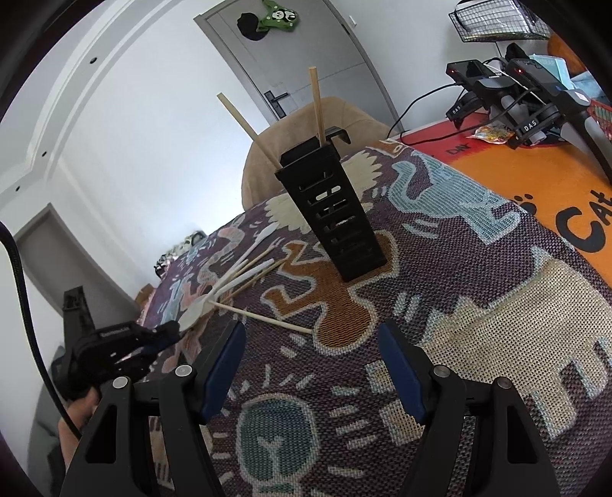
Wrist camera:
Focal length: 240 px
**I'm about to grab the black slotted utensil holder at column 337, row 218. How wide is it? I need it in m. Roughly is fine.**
0.04 m.

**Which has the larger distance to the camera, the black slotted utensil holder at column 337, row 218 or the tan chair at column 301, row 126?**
The tan chair.

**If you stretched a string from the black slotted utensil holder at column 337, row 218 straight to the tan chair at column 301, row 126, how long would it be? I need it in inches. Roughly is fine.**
24 in.

